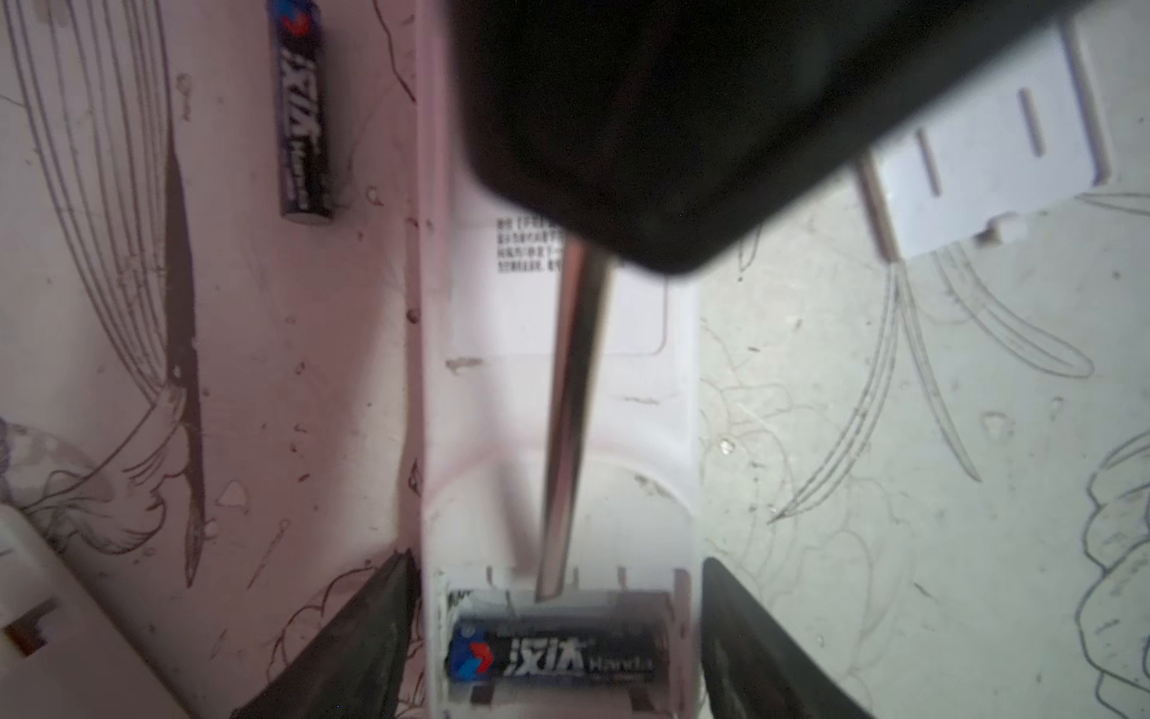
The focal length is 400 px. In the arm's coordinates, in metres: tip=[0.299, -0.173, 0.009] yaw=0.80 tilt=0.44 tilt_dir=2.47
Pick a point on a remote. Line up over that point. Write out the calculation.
Remote: pixel (647, 405)
Where the gripper would land: (548, 585)
Offset right in the image ≈ 0.020 m
Offset up in the image ≈ 0.041 m
Image right, in the arm's axes = (cos(yaw), sin(yaw)) = (cos(0.80), sin(0.80)) = (0.697, 0.717)
Image up, in the arm's axes = (-sin(yaw), cos(yaw)) = (-0.717, 0.697)
Move = offset right × image right + offset up × image up = 0.020 × (0.697, 0.717) + 0.041 × (-0.717, 0.697) = (-0.015, 0.043) m
New position = tip + move = (0.299, -0.173) + (-0.015, 0.043) = (0.284, -0.130) m
Distance to move = √((-0.015)² + 0.043²) = 0.046 m
Already lined up (within 0.02 m)? 0.046 ≥ 0.02, so no
